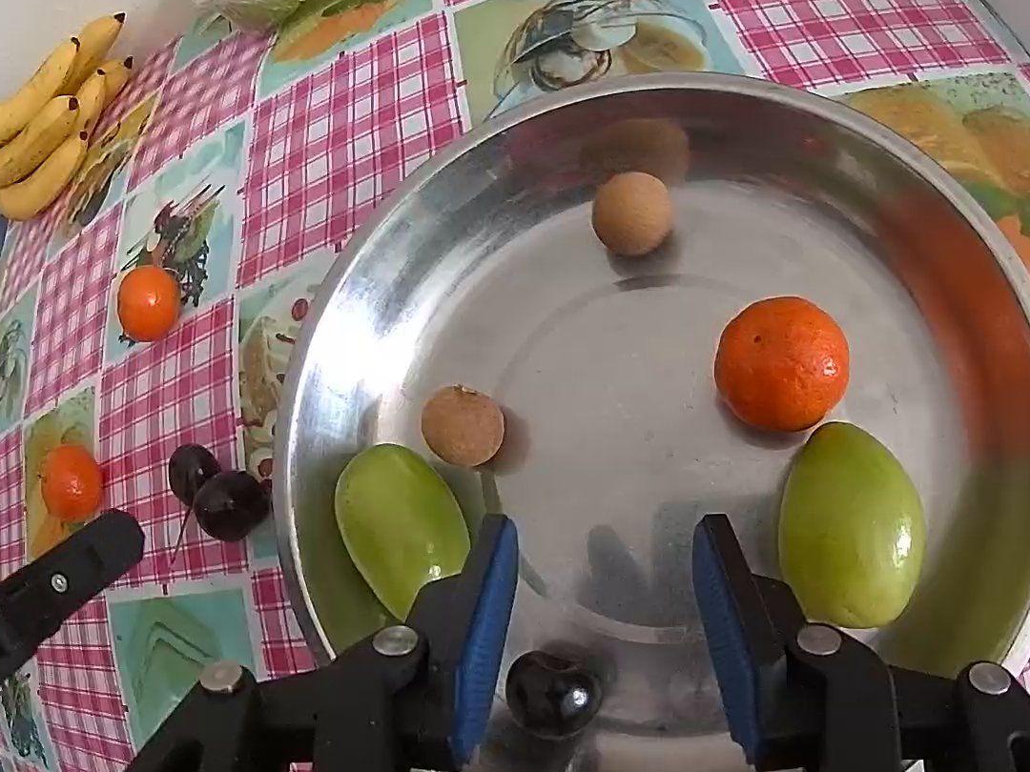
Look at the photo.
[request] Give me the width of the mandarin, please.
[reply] about 36 millimetres
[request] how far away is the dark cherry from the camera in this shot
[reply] about 141 millimetres
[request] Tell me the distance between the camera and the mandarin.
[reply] about 142 millimetres
